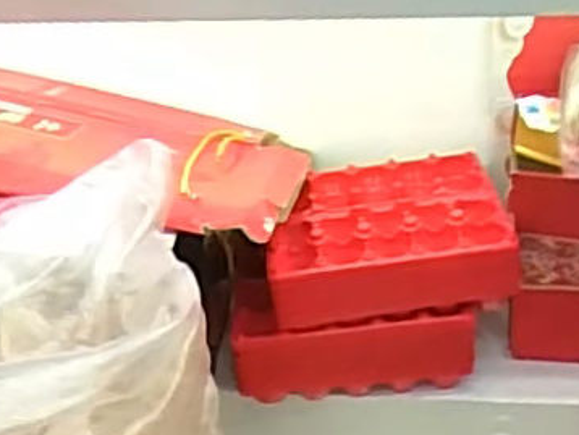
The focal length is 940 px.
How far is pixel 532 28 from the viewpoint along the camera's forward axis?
3.114ft

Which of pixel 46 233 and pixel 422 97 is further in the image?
pixel 422 97

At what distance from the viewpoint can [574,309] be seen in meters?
0.946

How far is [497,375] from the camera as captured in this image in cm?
98.2

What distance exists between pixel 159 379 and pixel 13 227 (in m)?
0.183

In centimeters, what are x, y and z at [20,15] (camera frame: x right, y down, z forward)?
(-22.8, -17.2, 83.4)

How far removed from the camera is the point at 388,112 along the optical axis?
1.029m

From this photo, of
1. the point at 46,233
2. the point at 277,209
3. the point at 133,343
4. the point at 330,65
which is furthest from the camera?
the point at 330,65

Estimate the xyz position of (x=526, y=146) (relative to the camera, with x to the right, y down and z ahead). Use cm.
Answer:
(22.9, -6.9, 89.6)

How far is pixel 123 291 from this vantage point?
64.6 cm

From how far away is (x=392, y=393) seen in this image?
95.6 cm

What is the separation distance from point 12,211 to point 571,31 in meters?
0.561

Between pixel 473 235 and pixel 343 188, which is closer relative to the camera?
pixel 473 235

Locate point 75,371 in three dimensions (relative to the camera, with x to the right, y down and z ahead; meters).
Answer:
(-0.131, 0.094, 0.584)

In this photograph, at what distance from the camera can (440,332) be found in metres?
0.911

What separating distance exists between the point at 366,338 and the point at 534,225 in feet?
0.646

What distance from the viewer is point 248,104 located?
3.369 ft

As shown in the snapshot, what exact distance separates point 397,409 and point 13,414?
48.4 centimetres

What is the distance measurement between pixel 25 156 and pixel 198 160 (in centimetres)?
15.7

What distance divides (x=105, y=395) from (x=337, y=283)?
336 millimetres

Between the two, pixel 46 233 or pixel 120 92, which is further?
pixel 120 92

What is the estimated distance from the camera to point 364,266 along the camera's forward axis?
879mm

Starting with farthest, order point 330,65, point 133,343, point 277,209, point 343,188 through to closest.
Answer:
point 343,188, point 330,65, point 277,209, point 133,343
